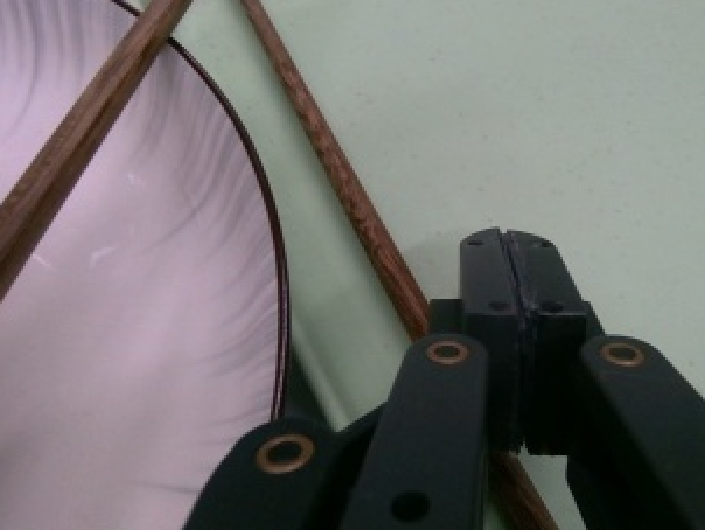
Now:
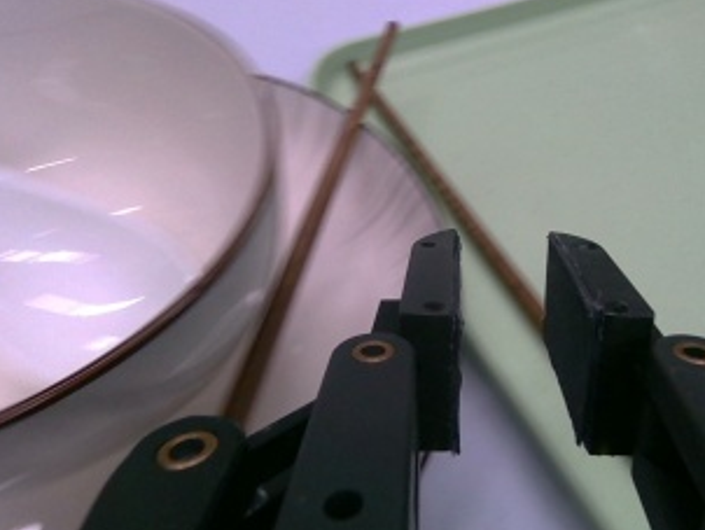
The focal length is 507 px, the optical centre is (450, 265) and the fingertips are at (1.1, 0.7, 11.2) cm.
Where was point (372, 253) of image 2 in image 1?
[191, 270]
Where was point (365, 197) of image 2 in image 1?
[183, 176]
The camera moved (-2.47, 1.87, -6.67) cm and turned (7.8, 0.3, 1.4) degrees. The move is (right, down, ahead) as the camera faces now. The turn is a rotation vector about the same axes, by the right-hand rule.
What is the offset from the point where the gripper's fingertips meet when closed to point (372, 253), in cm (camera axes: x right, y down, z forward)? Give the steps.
In image 1: (191, 270)
Lens distortion: small
Without the rotation = (191, 270) rotated by (-7.8, -0.3, -1.4) degrees = (186, 346)
Parallax in x = 186 - 372 = -186 px
Pixels from centre = 186 - 450 = -264 px
Depth = (focal length · move right - pixels from centre · move ahead) / parallax = (507 · (-2.47) - (-264) · (-6.67)) / (-186) = (-1252.29 - 1760.88) / (-186) = -3013.17 / (-186) = 16.2 cm
Right of the camera = (x - centre x) · depth / focal length = (372 - 450) · 16.2 / 507 = -2.5 cm
Down from the camera = (y - centre y) · depth / focal length = (253 - 265) · 16.2 / 507 = -0.4 cm
Offset = (right, down, depth) - fingertips = (-2.5, -0.4, 16.2) - (1.1, 0.7, 11.2) = (-3.6, -1.1, 5.0) cm
Between the fingers? no
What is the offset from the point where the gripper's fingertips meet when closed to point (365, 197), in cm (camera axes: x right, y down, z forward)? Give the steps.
In image 1: (183, 176)
Lens distortion: small
Without the rotation = (183, 176) rotated by (-7.8, -0.3, -1.4) degrees = (182, 252)
Parallax in x = 182 - 365 = -183 px
Pixels from centre = 182 - 450 = -268 px
Depth = (focal length · move right - pixels from centre · move ahead) / parallax = (507 · (-2.47) - (-268) · (-6.67)) / (-183) = (-1252.29 - 1787.56) / (-183) = -3039.85 / (-183) = 16.6 cm
Right of the camera = (x - centre x) · depth / focal length = (365 - 450) · 16.6 / 507 = -2.8 cm
Down from the camera = (y - centre y) · depth / focal length = (197 - 265) · 16.6 / 507 = -2.2 cm
Offset = (right, down, depth) - fingertips = (-2.8, -2.2, 16.6) - (1.1, 0.7, 11.2) = (-3.9, -2.9, 5.4) cm
Between the fingers? no
